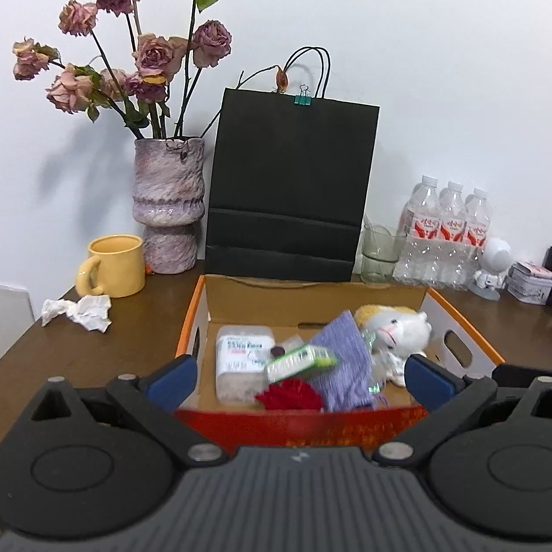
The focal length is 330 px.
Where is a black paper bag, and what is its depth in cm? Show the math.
Location: (290, 194)
Edge pixels: (210, 178), (365, 200)
Size in the image = √((365 - 210)² + (200 - 178)²) = 157 px
Actual size ≈ 25.5 cm
Distance from the camera = focal length × actual size / size in the image = 330 × 25.5 / 157 = 53.6 cm
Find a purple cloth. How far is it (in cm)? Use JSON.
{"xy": [345, 369], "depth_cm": 29.6}
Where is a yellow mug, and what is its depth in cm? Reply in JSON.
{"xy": [113, 266], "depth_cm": 43.9}
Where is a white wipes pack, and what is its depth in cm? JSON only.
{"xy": [240, 351], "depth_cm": 32.2}
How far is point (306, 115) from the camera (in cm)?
47.6
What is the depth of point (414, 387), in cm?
12.7
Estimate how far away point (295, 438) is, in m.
0.234
